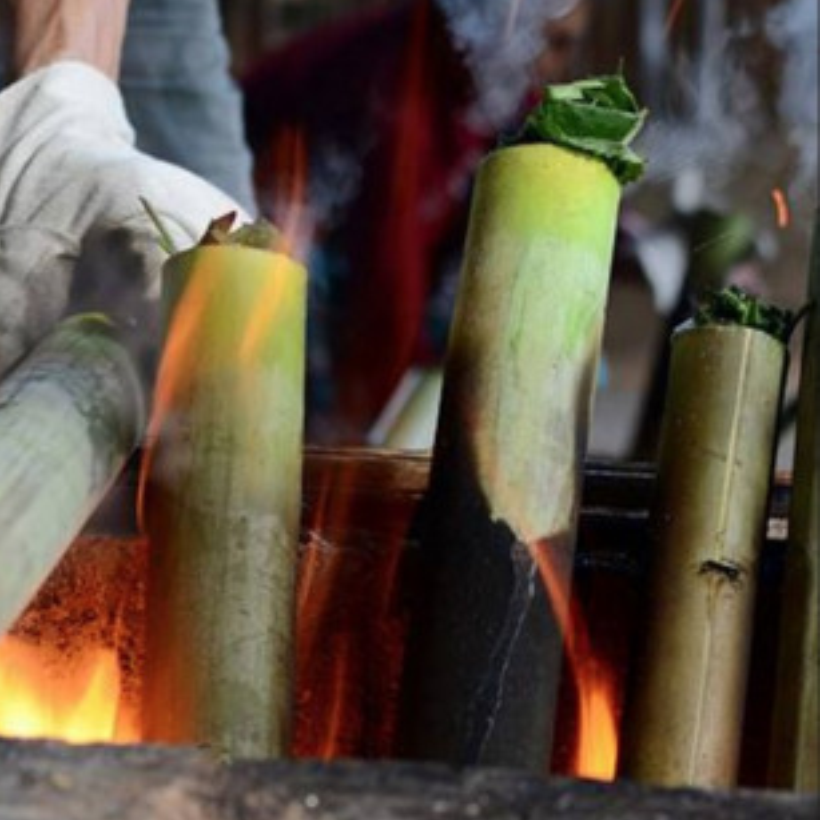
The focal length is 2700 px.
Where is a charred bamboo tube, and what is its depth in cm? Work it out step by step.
Position in the image: (514, 442)
Opposite edges: (466, 762), (578, 84)
Span in pixels = sqrt((578 - 466)**2 + (762 - 84)**2) = 687 px
True span ~ 33.1 cm
Distance = focal length * true span / span in pixels = 2700 * 33.1 / 687 = 130.1 cm
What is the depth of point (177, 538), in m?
1.304
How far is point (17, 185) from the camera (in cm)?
158.1
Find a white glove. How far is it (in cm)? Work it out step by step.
Position in the image: (60, 209)
Opposite edges: (22, 81), (145, 340)
Span in pixels = sqrt((145 - 22)**2 + (340 - 81)**2) = 287 px
True span ~ 16.5 cm
Distance = focal length * true span / span in pixels = 2700 * 16.5 / 287 = 155.2 cm
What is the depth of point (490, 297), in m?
1.320
